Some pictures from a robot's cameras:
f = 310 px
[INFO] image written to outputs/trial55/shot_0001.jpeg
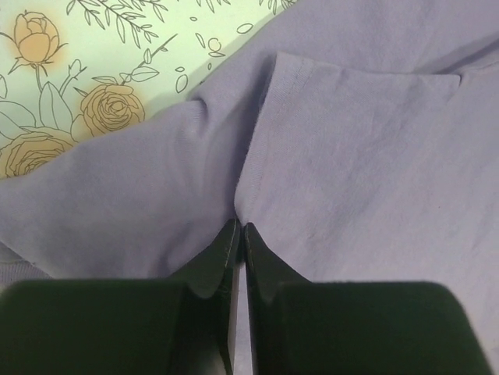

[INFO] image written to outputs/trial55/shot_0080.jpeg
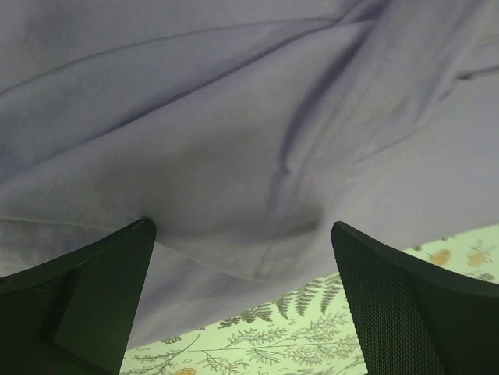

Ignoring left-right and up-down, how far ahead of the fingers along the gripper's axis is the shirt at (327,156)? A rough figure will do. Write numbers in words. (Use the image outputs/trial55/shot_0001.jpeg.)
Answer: Forty millimetres
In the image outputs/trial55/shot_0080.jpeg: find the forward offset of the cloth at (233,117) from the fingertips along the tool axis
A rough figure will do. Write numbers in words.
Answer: Twenty-four millimetres
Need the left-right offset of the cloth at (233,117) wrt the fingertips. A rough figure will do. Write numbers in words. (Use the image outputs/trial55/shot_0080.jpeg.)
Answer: Left by three millimetres
